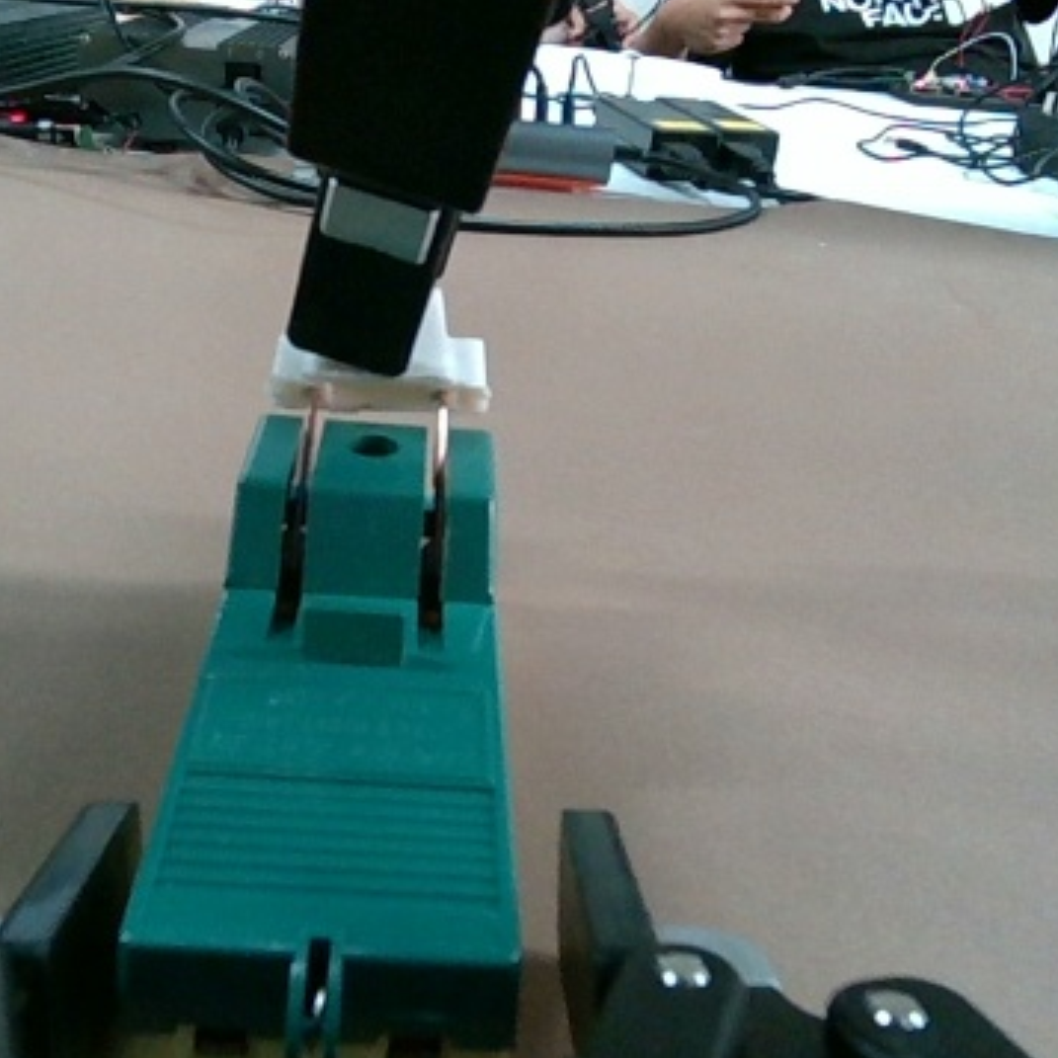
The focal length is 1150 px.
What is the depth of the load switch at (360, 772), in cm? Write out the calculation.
Real size ≈ 4.2 cm
Opposite edges: (170, 772), (508, 772)
Size in pixels = 508 - 170 = 338 px
Depth = focal length · real size / size in pixels = 1150 · 4.2 / 338 = 14.3 cm
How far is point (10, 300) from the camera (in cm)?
38.3
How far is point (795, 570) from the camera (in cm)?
25.9
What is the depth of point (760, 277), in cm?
48.2
